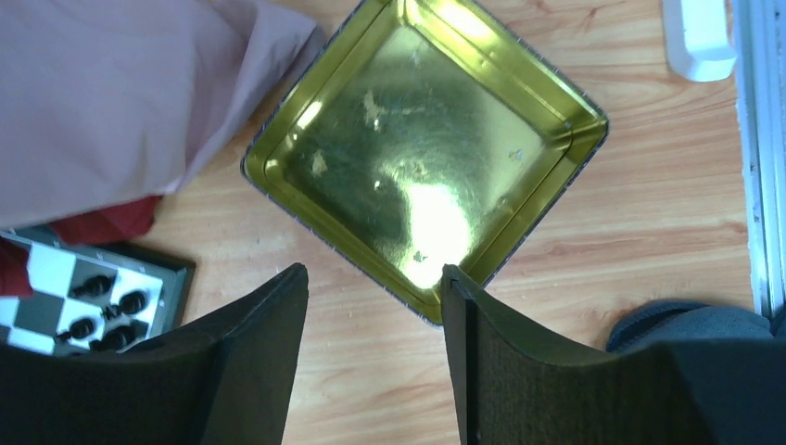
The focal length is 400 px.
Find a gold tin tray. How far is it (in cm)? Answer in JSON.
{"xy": [429, 138], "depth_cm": 29.3}
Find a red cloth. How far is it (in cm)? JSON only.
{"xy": [119, 222], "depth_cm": 26.2}
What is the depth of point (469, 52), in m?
0.284
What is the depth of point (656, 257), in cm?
30.1
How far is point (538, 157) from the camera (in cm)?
29.5
